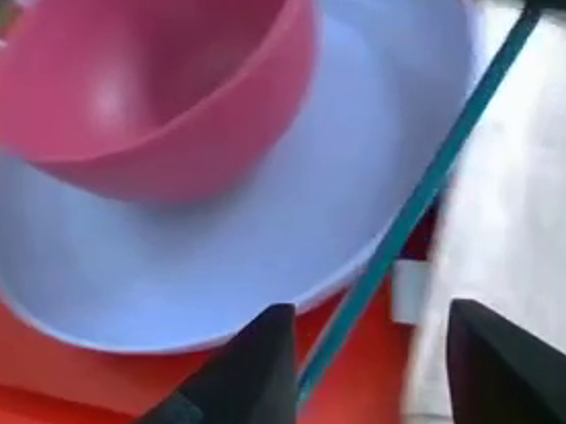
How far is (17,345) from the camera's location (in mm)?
320

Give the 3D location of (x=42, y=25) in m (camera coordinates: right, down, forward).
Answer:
(-0.113, -0.088, 0.316)

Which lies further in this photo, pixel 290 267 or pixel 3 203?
pixel 3 203

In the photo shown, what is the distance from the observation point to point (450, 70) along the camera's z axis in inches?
10.76

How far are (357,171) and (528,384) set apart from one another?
0.22 meters

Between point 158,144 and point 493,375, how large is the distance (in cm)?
16.9

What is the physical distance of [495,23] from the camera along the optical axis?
0.28 m

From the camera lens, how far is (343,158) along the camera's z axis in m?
0.29

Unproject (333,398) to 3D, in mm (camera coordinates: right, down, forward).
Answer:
(19, 69, 244)

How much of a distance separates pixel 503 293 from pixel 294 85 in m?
0.11

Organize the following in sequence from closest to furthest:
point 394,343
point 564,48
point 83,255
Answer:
point 394,343 < point 564,48 < point 83,255

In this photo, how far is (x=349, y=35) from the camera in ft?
1.09

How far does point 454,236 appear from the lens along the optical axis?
23.5 centimetres

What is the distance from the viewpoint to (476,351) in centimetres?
8.4

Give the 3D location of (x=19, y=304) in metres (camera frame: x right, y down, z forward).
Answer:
(-0.110, 0.039, 0.281)

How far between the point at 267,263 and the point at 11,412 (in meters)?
0.12

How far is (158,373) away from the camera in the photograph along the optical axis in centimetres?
28.0

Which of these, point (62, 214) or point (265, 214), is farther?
point (62, 214)

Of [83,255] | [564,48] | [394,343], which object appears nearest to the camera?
[394,343]

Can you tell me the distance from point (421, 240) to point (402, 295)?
2.7cm

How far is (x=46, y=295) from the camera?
0.29 m

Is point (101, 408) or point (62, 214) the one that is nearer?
point (101, 408)

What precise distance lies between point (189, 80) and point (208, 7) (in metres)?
0.04
